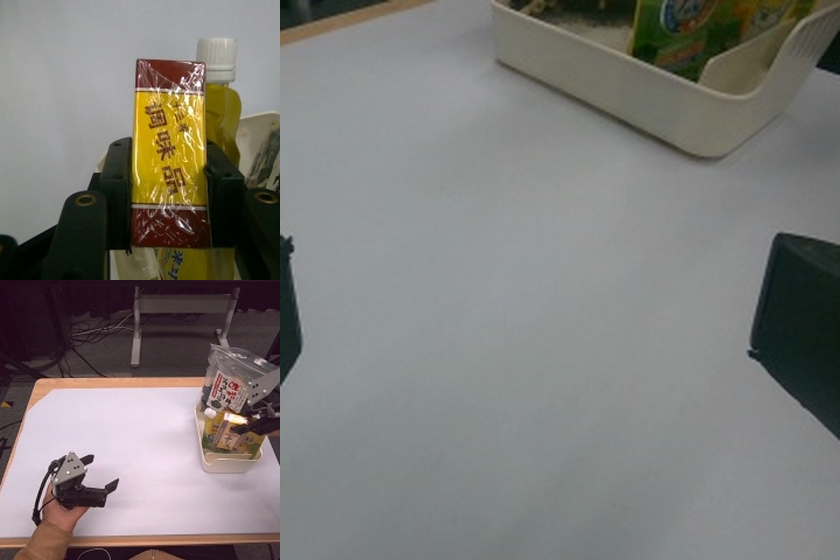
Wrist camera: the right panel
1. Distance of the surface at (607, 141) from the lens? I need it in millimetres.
about 364 millimetres
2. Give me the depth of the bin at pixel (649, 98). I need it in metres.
about 0.348 metres
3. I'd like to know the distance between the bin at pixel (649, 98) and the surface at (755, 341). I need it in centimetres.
about 28.9 centimetres
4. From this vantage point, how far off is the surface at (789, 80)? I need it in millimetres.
about 362 millimetres
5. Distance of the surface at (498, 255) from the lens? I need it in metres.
about 0.270 metres
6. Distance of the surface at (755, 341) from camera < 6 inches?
yes
